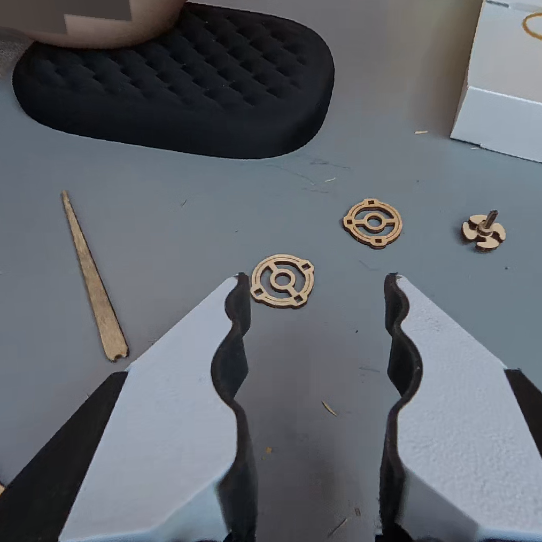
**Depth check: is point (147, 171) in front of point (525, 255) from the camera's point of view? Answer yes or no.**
No.

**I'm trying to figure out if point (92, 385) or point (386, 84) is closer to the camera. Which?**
point (92, 385)

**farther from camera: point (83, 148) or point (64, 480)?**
point (83, 148)

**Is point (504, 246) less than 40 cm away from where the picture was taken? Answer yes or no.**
Yes.

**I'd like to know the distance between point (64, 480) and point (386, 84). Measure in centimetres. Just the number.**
29.6

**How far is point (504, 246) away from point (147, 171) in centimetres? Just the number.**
19.4

